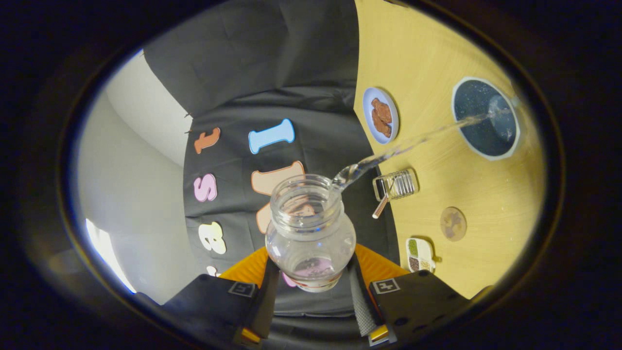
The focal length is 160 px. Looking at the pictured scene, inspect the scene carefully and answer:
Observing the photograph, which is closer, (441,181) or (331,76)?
(441,181)

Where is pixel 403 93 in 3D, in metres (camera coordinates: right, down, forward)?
(0.222, -0.254, 0.300)

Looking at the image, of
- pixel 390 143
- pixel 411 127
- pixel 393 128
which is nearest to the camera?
pixel 411 127

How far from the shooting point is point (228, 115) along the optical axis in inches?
43.63

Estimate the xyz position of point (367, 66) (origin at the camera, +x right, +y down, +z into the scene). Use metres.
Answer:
(0.189, -0.476, 0.405)

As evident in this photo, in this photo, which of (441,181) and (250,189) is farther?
(250,189)

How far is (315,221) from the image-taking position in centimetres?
8.0

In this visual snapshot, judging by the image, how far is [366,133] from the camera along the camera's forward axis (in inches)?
27.77

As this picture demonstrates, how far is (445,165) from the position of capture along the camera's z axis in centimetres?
23.7

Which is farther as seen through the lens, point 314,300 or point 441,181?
point 314,300

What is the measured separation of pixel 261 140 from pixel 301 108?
35.9 cm

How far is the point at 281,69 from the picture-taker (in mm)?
853

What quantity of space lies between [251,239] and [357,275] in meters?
0.888

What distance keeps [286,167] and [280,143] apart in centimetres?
20.0

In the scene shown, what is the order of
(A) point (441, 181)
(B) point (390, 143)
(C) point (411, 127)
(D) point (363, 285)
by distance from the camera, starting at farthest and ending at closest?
1. (B) point (390, 143)
2. (C) point (411, 127)
3. (A) point (441, 181)
4. (D) point (363, 285)

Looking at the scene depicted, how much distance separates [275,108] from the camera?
3.300ft

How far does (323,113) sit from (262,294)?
99.9 cm

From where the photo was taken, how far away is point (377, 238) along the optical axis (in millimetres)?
687

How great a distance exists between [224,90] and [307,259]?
1.462 metres

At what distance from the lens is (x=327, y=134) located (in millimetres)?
870

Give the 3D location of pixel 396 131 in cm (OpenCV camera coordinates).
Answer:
(22.6, -15.8, 38.6)

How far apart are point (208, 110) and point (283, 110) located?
0.848 m

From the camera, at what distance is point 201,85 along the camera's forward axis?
77.7cm
